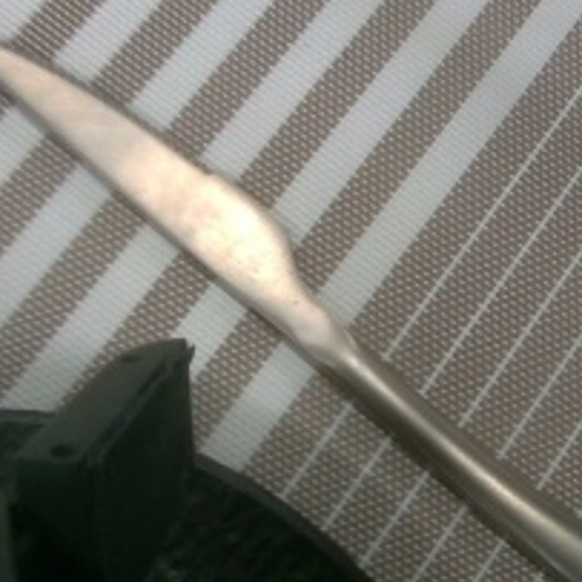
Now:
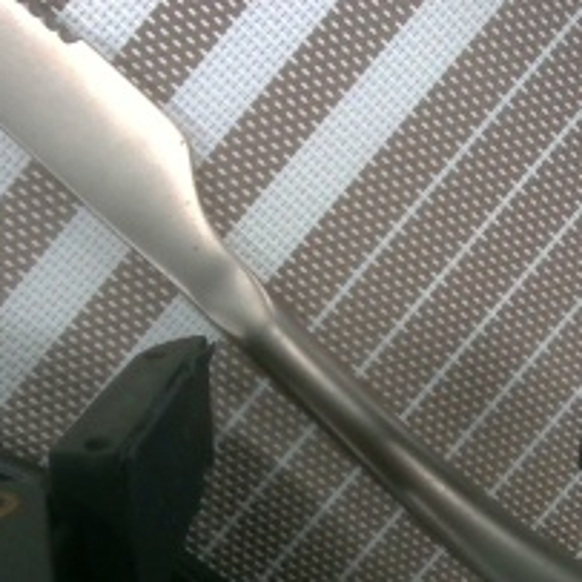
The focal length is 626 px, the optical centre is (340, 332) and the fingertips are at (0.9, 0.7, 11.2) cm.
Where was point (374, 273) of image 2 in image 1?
[425, 317]
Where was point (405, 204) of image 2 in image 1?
[443, 267]
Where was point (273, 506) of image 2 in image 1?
[361, 507]
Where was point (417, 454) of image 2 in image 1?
[472, 456]
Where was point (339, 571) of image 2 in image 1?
[418, 564]
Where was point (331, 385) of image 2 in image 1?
[400, 403]
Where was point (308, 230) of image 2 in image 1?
[374, 289]
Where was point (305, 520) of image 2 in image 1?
[387, 518]
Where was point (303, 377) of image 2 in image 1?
[378, 398]
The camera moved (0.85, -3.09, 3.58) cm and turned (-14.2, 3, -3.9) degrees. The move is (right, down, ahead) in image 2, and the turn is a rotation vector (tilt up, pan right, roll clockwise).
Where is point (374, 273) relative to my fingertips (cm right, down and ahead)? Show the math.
In image 1: (425, 317)
Lens distortion: small
Corrected for the turn = (425, 317) rotated by (14.2, -3, 3.9) degrees = (400, 163)
Parallax in y = 163 − 273 = -110 px
Pixels from centre = 163 − 332 = -169 px
Depth = (focal length × move down − pixels from centre × move ahead) / parallax = (626 × (-3.09) − (-169) × 3.58) / (-110) = (-1934.34 − (-605.02)) / (-110) = -1329.32 / (-110) = 12.1 cm
Right of the camera = (x − centre x) × depth / focal length = (374 − 340) × 12.1 / 626 = 0.7 cm
Down from the camera = (y − centre y) × depth / focal length = (273 − 332) × 12.1 / 626 = -1.1 cm
From the fingertips = (right, down, depth) − fingertips = (0.7, -1.1, 12.1) − (0.9, 0.7, 11.2) = (-0.2, -1.8, 0.9) cm
If I closed now, would that point be between the fingertips? maybe
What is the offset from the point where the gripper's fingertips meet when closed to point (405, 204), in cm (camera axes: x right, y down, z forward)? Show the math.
In image 1: (443, 267)
Lens distortion: small
Corrected for the turn = (443, 267) rotated by (14.2, -3, 3.9) degrees = (424, 110)
Parallax in y = 110 − 204 = -94 px
Pixels from centre = 110 − 332 = -222 px
Depth = (focal length × move down − pixels from centre × move ahead) / parallax = (626 × (-3.09) − (-222) × 3.58) / (-94) = (-1934.34 − (-794.76)) / (-94) = -1139.58 / (-94) = 12.1 cm
Right of the camera = (x − centre x) × depth / focal length = (405 − 340) × 12.1 / 626 = 1.3 cm
Down from the camera = (y − centre y) × depth / focal length = (204 − 332) × 12.1 / 626 = -2.5 cm
From the fingertips = (right, down, depth) − fingertips = (1.3, -2.5, 12.1) − (0.9, 0.7, 11.2) = (0.4, -3.2, 0.9) cm
If I closed now, would that point be between the fingertips? no
